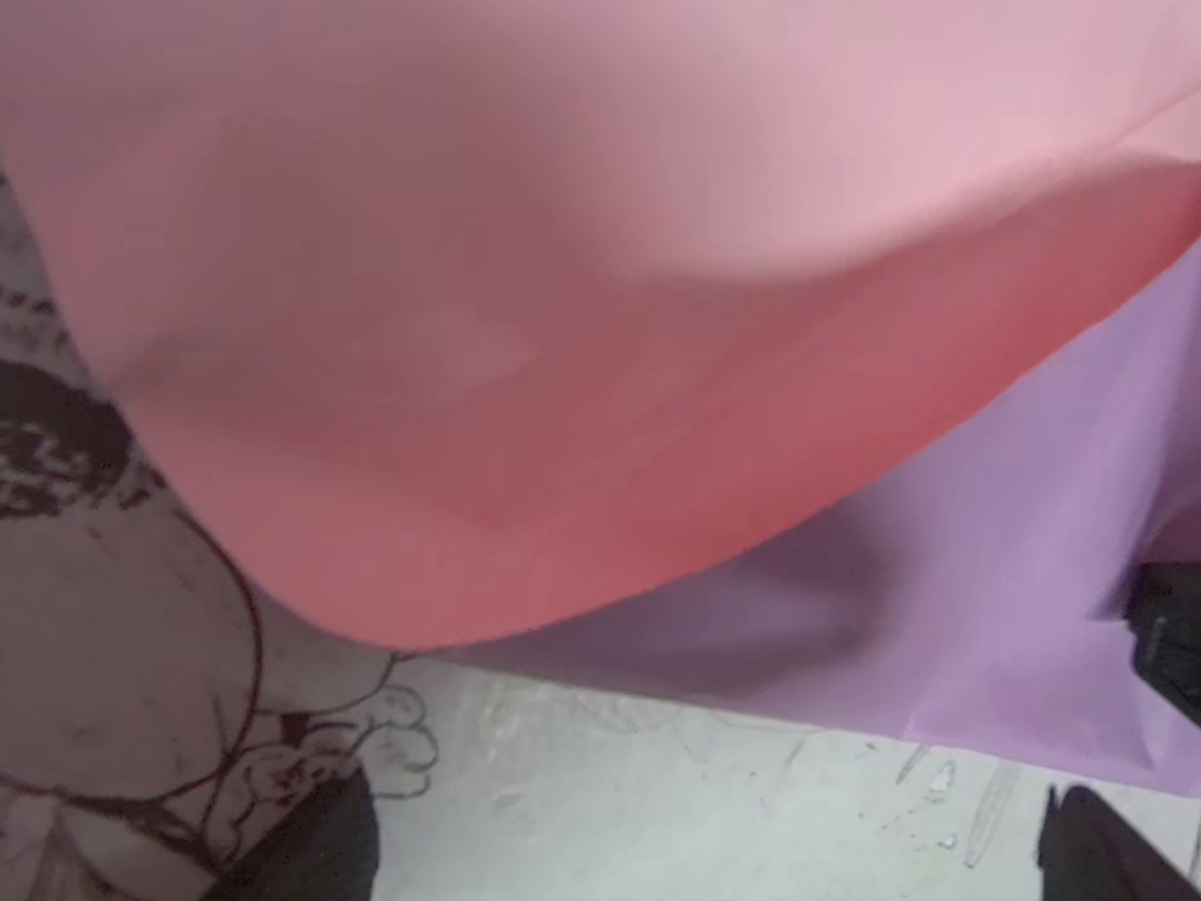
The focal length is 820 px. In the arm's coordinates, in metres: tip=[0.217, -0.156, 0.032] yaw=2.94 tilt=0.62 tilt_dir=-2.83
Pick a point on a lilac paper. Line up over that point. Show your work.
Lilac paper: pixel (859, 633)
Spot straight below the gripper: (601, 725)
Error right in the image ≈ 0.045 m
Error up in the image ≈ 0.002 m
Image right, in the arm's axes = (cos(yaw), sin(yaw)) = (cos(2.94), sin(2.94)) = (-0.980, 0.200)
Image up, in the arm's axes = (-sin(yaw), cos(yaw)) = (-0.200, -0.980)
Move = error right · image right + error up · image up = 0.045 · (-0.980, 0.200) + 0.002 · (-0.200, -0.980) = (-0.044, 0.007) m
Goal = tip + move = (0.217, -0.156) + (-0.044, 0.007) = (0.173, -0.149) m
Length of the move = √((-0.044)² + 0.007²) = 0.045 m
Lined up before moving (within 0.02 m)? 0.045 ≥ 0.02, so no
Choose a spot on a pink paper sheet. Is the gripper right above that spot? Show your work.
Pink paper sheet: pixel (607, 57)
Spot straight below the gripper: (601, 725)
Error right in the image ≈ -0.001 m
Error up in the image ≈ 0.083 m
Image right, in the arm's axes = (cos(yaw), sin(yaw)) = (cos(2.94), sin(2.94)) = (-0.980, 0.200)
Image up, in the arm's axes = (-sin(yaw), cos(yaw)) = (-0.200, -0.980)
Move = error right · image right + error up · image up = -0.001 · (-0.980, 0.200) + 0.083 · (-0.200, -0.980) = (-0.016, -0.082) m
Goal = tip + move = (0.217, -0.156) + (-0.016, -0.082) = (0.201, -0.238) m
Length of the move = √((-0.016)² + (-0.082)²) = 0.084 m
Lined up (within 0.02 m)? 0.084 ≥ 0.02, so no
